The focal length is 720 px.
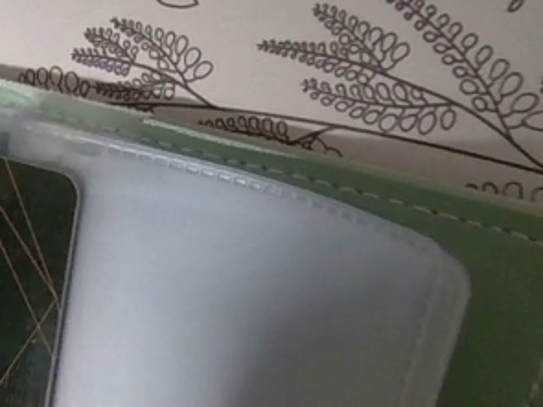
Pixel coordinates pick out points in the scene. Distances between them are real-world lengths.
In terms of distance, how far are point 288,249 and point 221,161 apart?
0.050ft

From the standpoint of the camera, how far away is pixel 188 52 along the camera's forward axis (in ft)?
0.323

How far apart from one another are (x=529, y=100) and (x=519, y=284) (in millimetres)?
22

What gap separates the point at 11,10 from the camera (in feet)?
0.340

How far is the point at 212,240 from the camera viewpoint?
0.092 metres

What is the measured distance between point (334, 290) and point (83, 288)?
0.034m

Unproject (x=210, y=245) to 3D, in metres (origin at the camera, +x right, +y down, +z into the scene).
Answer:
(-0.008, 0.005, 0.092)

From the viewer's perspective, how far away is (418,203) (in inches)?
3.61

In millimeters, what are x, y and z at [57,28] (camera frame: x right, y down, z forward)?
(-31, -25, 102)

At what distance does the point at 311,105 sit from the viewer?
0.314 feet

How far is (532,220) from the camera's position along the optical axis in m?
0.090

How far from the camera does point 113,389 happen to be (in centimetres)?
9.7

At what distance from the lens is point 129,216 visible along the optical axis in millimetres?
94

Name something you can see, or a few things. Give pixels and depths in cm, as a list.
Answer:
- card holder [521,319]: 9.0 cm
